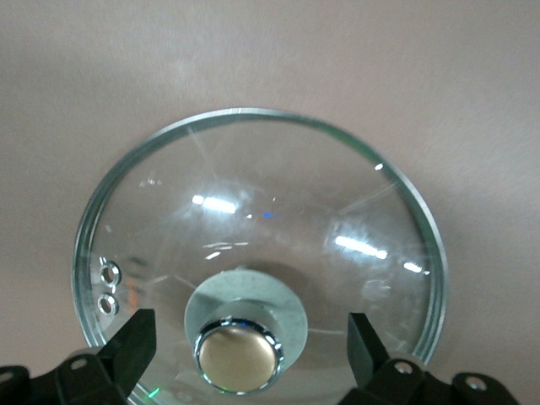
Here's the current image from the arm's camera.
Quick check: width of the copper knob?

6.2 cm

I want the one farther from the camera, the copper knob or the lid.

the lid

